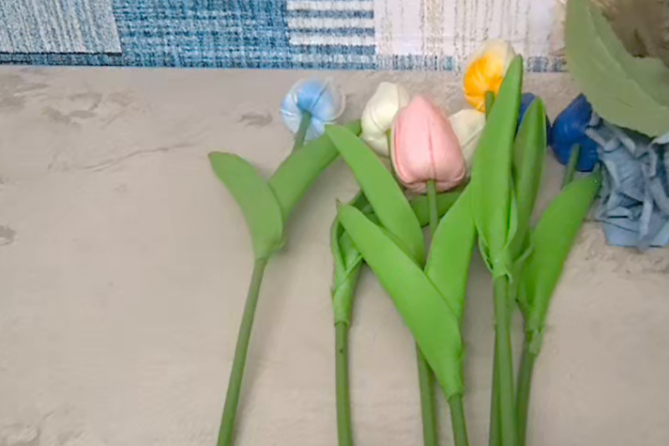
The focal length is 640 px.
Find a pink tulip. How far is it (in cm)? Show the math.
Position in the image: (423, 142)
Endpoints: (409, 102), (436, 184)
Size in pixels = sqrt((436 - 409)^2 + (184 - 102)^2) = 86 px
Real size ≈ 4.0 cm
Depth = focal length * real size / size in pixels = 640 * 4.0 / 86 = 29.8 cm
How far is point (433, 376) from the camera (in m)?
0.252
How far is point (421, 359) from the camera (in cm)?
25.2
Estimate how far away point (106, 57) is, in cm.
52.6
